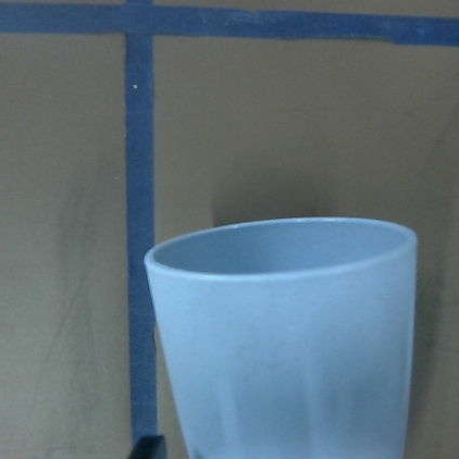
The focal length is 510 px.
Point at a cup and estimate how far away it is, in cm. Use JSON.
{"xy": [285, 314], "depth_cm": 12.2}
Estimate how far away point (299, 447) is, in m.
0.130
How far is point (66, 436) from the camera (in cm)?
19.6
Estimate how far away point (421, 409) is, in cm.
20.5
